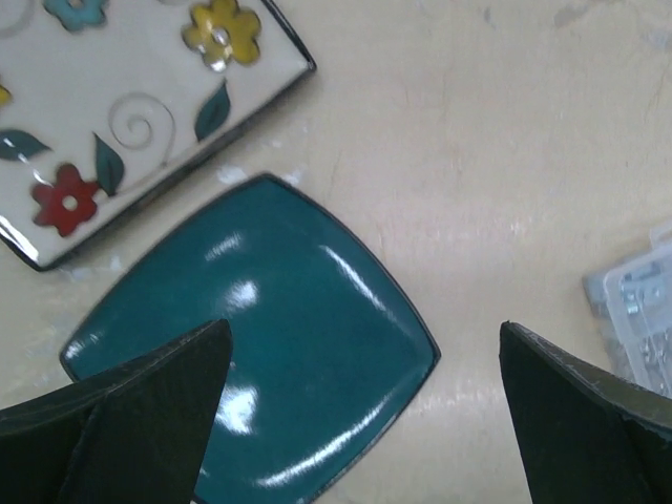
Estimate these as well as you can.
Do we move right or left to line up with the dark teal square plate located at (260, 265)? Left
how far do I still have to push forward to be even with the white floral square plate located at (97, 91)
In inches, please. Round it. 7 inches
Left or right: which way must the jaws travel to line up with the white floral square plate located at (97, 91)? Left
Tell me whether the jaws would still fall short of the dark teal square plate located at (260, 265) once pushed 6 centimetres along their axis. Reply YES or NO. YES
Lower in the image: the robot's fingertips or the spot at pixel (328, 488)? The spot at pixel (328, 488)
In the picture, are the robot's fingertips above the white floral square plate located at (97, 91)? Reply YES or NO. NO
